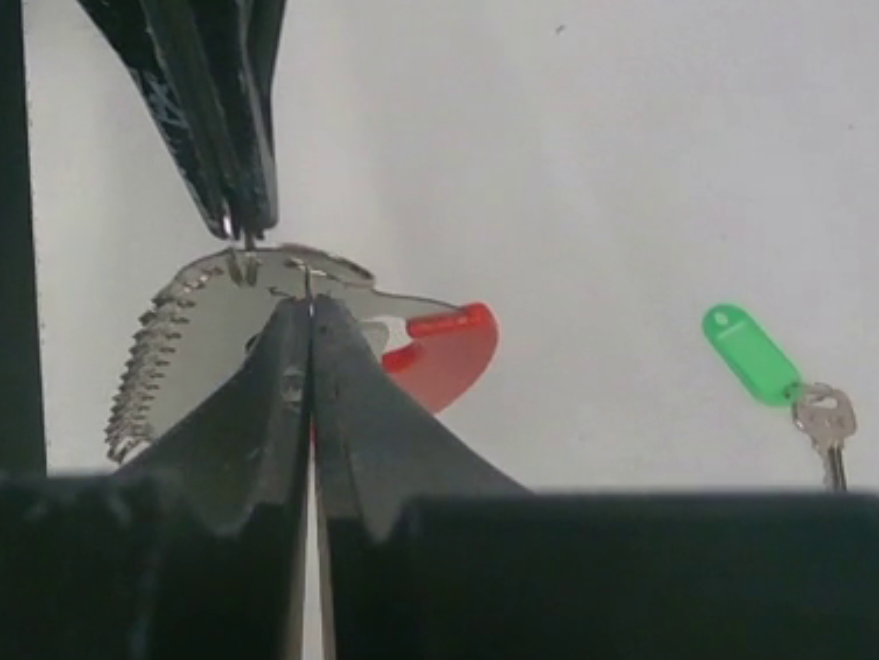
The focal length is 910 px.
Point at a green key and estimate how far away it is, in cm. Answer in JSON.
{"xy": [728, 327], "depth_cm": 38.4}
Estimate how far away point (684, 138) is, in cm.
43.6
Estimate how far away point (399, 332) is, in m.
0.226
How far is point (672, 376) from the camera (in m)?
0.376
